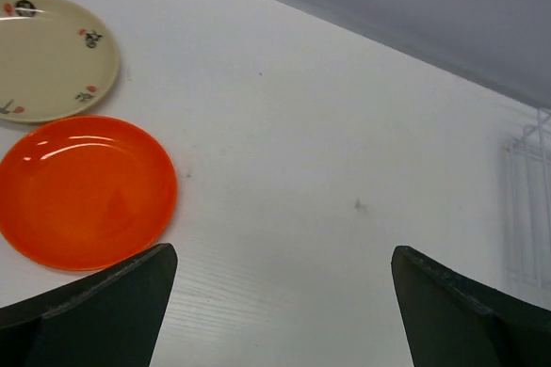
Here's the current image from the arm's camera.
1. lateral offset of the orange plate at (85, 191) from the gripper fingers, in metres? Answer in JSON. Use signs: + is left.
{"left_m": 0.195}
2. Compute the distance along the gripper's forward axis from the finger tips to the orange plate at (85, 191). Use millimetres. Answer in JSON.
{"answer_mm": 148}
